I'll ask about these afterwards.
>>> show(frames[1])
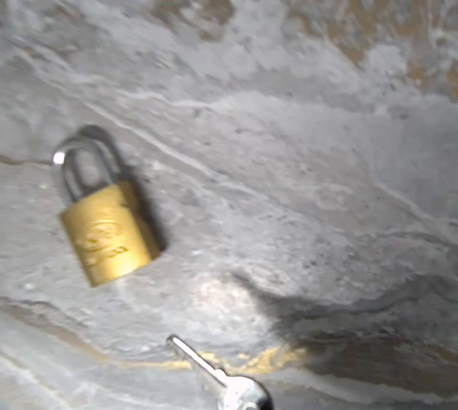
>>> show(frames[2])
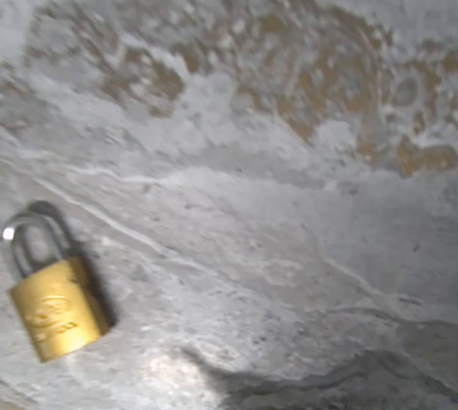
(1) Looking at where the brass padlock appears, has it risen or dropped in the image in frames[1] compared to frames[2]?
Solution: risen
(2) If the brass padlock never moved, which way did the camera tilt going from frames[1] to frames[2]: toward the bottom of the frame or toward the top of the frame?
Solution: toward the top of the frame
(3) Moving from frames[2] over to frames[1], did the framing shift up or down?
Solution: down
